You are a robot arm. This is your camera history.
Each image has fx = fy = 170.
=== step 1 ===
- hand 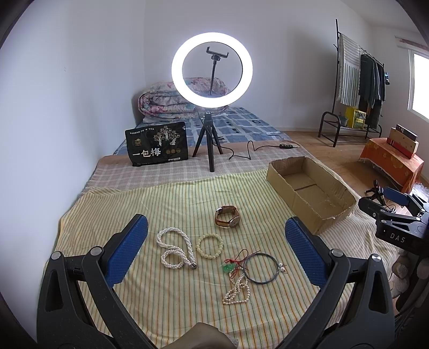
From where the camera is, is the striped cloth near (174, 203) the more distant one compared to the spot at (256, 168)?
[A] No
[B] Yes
A
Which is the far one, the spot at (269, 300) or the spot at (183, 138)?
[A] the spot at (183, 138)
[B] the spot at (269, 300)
A
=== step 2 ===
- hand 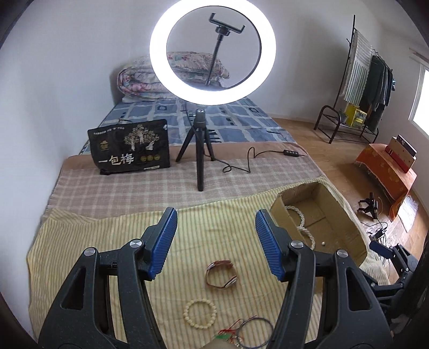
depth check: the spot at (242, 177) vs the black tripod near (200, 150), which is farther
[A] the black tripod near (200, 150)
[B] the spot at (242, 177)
B
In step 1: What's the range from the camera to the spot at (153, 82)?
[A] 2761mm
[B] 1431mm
B
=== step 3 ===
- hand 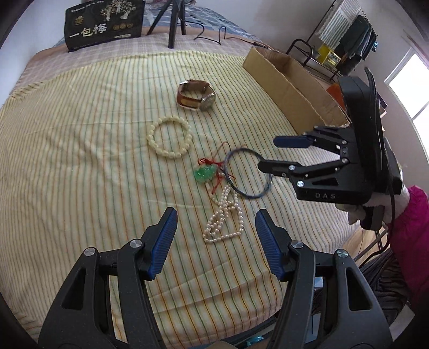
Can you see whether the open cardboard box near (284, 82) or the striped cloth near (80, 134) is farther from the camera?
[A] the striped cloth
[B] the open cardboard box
B
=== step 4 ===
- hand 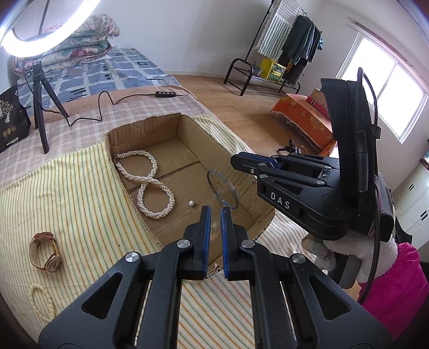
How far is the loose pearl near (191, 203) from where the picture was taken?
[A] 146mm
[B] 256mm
B
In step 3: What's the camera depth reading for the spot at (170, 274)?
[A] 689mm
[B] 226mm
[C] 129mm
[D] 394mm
C
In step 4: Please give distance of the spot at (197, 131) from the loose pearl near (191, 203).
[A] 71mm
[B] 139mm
B
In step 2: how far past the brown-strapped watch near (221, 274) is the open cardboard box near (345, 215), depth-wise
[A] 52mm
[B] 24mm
A
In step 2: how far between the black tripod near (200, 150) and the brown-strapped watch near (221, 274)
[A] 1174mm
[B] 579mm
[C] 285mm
C
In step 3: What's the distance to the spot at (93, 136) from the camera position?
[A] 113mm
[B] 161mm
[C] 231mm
B
